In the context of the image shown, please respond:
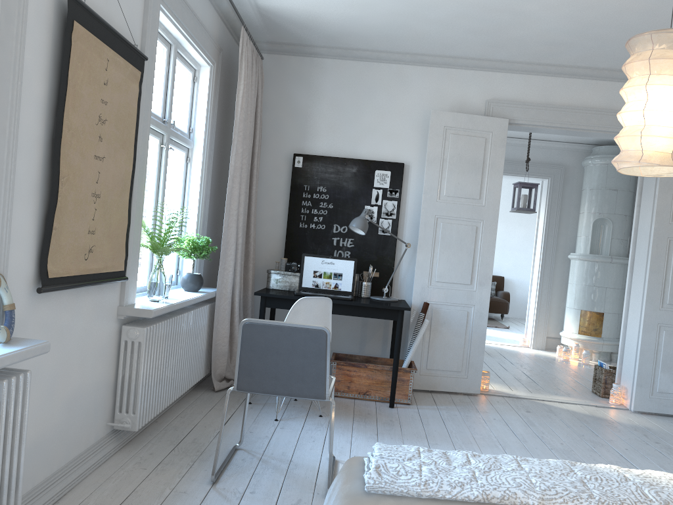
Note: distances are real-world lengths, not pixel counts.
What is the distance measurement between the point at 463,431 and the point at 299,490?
1.55 m

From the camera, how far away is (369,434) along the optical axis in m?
3.66

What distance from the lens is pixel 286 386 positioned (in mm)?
2744

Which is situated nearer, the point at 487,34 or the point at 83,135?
the point at 83,135

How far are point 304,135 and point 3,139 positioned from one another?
3306 mm

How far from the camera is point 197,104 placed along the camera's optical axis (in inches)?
164

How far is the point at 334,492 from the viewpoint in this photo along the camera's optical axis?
1635 millimetres

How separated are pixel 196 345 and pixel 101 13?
2.22 meters

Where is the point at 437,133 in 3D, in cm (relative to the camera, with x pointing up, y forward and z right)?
(107, 481, 83)

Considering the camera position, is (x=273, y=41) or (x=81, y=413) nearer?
(x=81, y=413)

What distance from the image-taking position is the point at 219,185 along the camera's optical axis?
472cm

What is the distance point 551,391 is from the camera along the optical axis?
17.7ft

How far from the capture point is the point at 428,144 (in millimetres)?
4809

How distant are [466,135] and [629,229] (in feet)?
12.3

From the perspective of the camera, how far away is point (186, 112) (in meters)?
4.11

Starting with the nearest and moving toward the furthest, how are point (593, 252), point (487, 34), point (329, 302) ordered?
point (329, 302), point (487, 34), point (593, 252)

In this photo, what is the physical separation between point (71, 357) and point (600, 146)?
697 cm

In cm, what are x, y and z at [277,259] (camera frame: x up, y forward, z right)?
(3, 508, -51)

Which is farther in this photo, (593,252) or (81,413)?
(593,252)

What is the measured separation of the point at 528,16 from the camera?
3917mm

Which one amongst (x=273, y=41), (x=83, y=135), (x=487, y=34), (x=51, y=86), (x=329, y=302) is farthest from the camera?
(x=273, y=41)

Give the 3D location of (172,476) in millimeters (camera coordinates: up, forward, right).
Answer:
(-1015, 2776, -781)

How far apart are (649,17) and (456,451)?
3.38 metres
